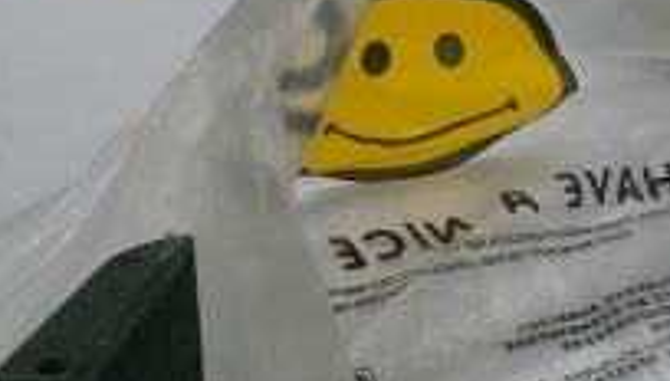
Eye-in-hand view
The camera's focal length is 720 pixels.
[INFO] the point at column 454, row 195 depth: 26 cm.
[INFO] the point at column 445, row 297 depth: 23 cm.
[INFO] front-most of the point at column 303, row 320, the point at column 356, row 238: The point at column 303, row 320.
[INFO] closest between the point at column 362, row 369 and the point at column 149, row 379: The point at column 149, row 379.
